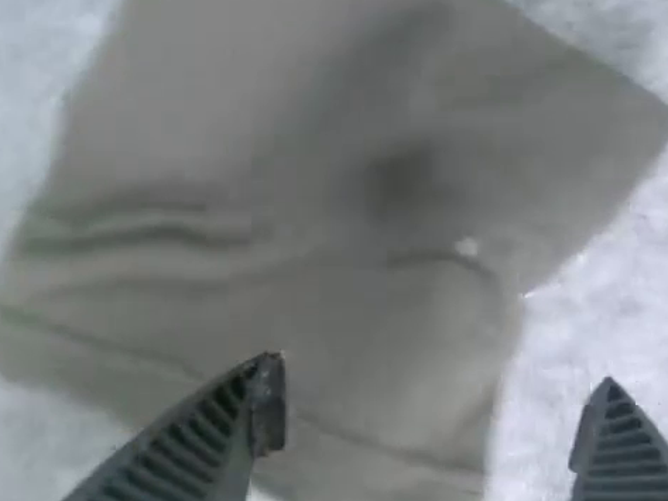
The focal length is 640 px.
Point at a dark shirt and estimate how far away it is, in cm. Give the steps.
Pixel: (321, 213)
Endpoints: (66, 100), (521, 304)
Size in the image = √((521 − 66)² + (304 − 100)²) = 499 px
Real size ≈ 16.8 cm
Depth = focal length × real size / size in the image = 640 × 16.8 / 499 = 21.5 cm
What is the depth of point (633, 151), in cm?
22.6
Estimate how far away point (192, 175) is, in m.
0.21
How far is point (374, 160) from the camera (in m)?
0.21
